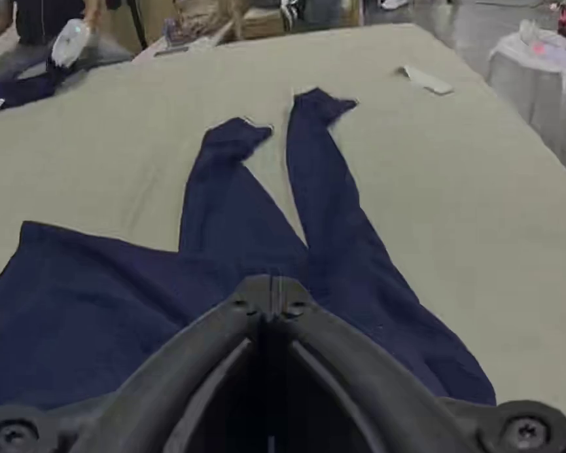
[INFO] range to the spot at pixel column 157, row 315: 0.353 m
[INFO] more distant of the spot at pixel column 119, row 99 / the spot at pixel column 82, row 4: the spot at pixel column 82, row 4
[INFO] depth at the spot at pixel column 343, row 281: 0.348 m
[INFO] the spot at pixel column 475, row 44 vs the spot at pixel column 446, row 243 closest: the spot at pixel column 446, row 243
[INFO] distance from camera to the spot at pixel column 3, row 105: 0.977 m
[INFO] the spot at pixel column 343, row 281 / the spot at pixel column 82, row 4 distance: 1.508 m
